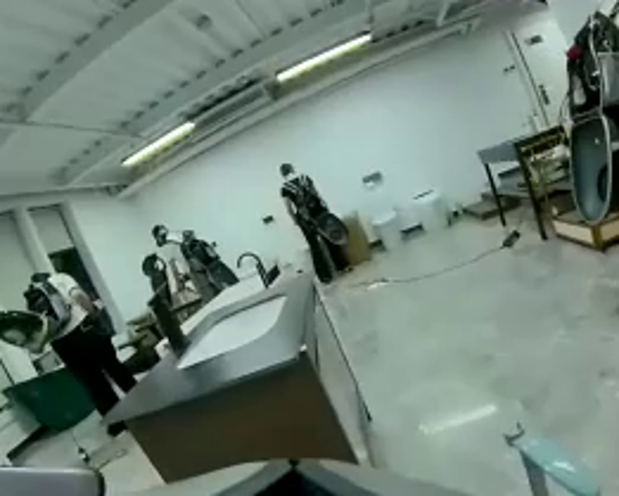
What's the camera's distance to the handle @ (556,471)? [centimeters] Number only. 25
is point (539,17) nearer to camera compared to point (598,131) No.
Identify the one closer to the camera: point (304,160) or point (86,428). point (86,428)
Quick check: how far is point (513,207) from the handle @ (556,471)? [centimeters] Number only. 436
